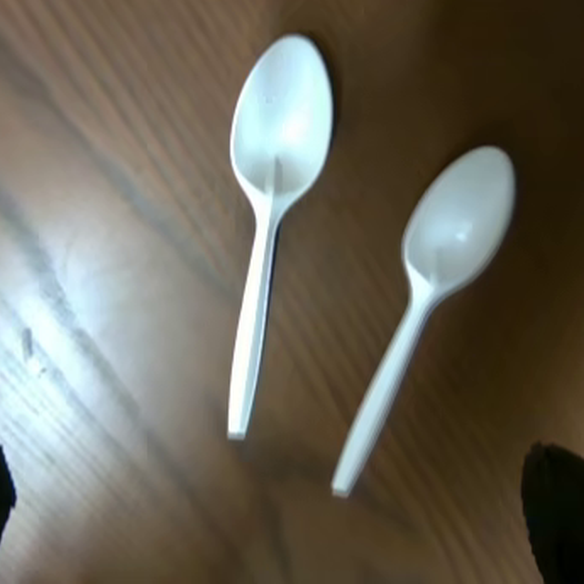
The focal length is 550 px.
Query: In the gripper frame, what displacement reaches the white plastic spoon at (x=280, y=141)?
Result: right 0.8 cm, up 2.8 cm, forward 14.1 cm
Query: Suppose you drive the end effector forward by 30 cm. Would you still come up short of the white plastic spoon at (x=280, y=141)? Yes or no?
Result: no
